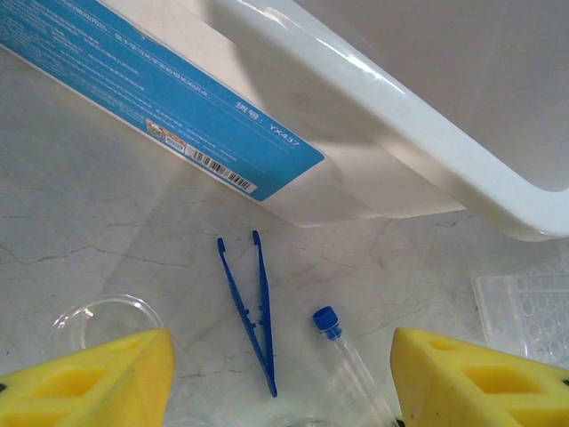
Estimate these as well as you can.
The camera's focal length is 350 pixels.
Query: How far does the arm still need to advance before the fingertips are even with the dark-blue tweezers at <266, 311>?
Result: Close to 11 cm.
Query: Is the tube rack at <532, 311> positioned less than 75 cm from the arm's fingertips?
Result: Yes.
Query: find the forward offset of the blue-capped tube at <342, 356> from the fingertips along the gripper's pointing direction
Result: About 11 cm.
Query: Is the blue-capped tube at <342, 356> sitting left or right of the fingertips?
Result: Looks like right.
Query: The gripper needs to line up with the dark-blue tweezers at <266, 311>; what side-to-side move does that take?
Result: Probably 1 cm to the left.
Query: Up or down, going by the wrist camera, to point the end effector at the blue-capped tube at <342, 356>?
Result: Head down to aim at the blue-capped tube at <342, 356>.
